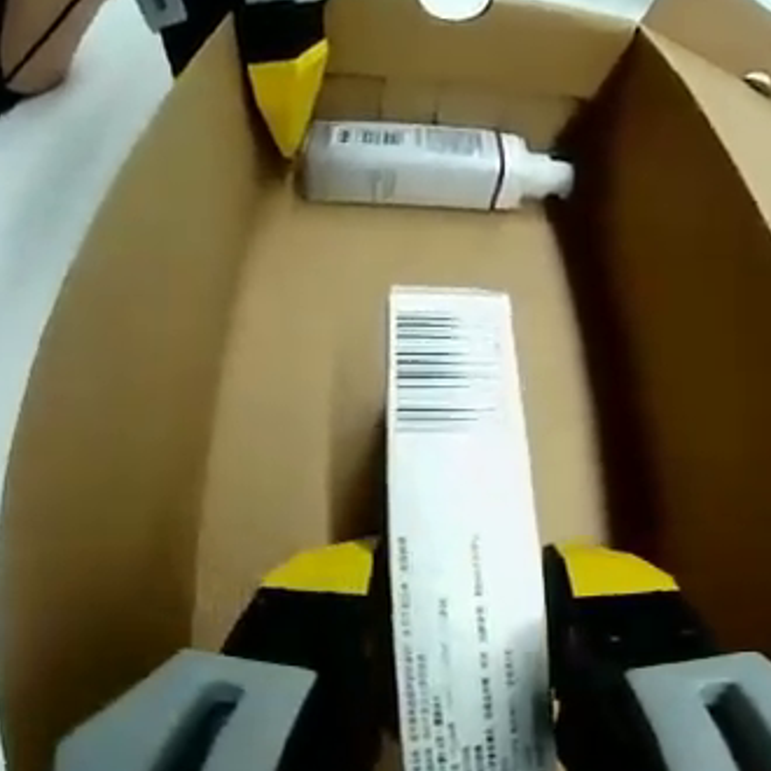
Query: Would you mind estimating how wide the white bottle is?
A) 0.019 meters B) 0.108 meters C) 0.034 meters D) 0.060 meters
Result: C
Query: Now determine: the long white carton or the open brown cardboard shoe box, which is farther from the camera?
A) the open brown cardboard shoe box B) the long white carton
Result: A
